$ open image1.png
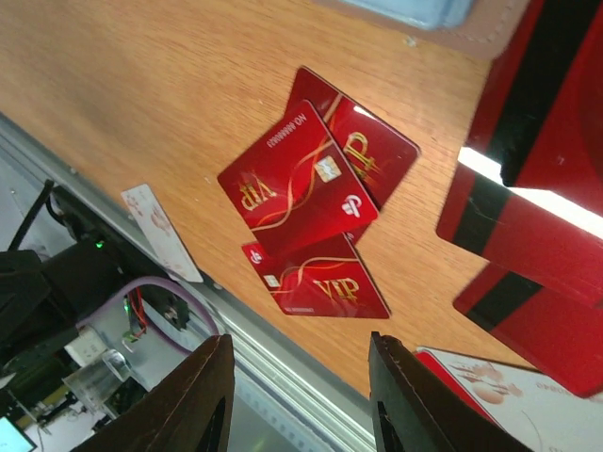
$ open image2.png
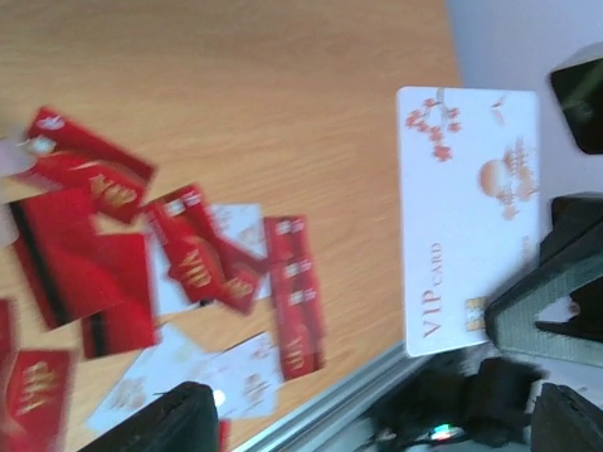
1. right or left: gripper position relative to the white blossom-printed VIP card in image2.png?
left
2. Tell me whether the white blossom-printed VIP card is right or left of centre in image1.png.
left
